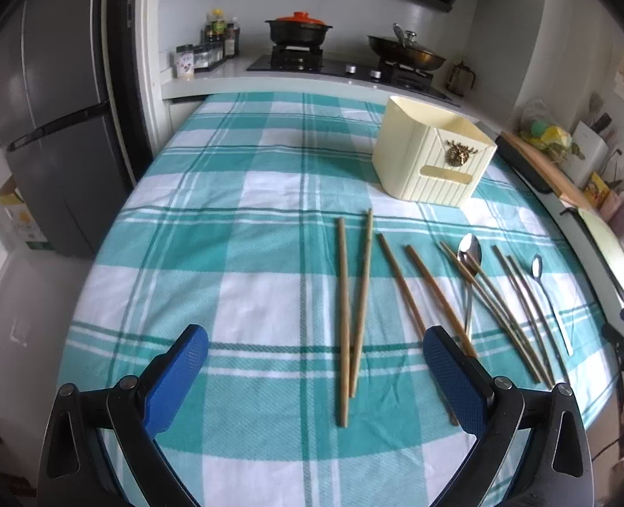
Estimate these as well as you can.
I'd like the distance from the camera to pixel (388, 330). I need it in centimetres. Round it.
23 cm
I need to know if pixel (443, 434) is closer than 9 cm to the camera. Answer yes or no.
No
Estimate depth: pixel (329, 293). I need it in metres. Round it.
0.25 m
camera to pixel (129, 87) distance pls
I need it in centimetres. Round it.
47 cm
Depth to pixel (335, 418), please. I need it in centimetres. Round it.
17 cm
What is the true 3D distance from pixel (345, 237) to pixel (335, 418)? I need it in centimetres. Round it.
20 cm
